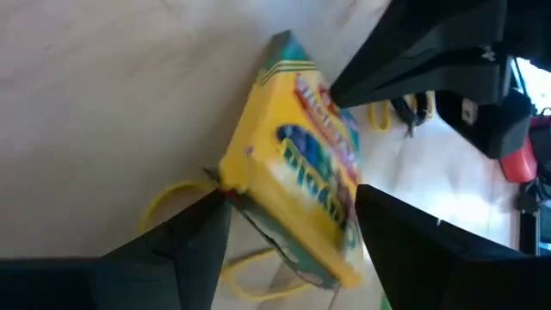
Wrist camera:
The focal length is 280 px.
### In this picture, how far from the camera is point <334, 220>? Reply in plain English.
That's 104mm.

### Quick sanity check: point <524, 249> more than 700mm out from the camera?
no

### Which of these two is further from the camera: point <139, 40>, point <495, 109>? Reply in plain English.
Point <495, 109> is the farther one.

